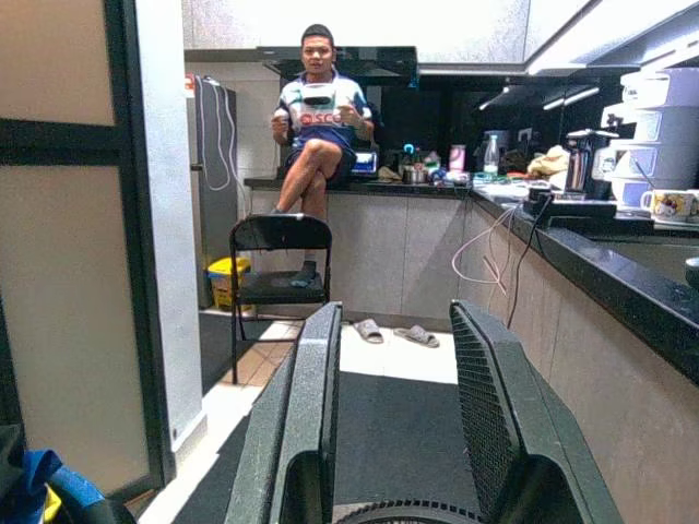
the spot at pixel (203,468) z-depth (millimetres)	1290
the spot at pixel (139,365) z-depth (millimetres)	1120
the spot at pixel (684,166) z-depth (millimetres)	1149
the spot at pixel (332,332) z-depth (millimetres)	98
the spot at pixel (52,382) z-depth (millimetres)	946
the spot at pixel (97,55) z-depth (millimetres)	940
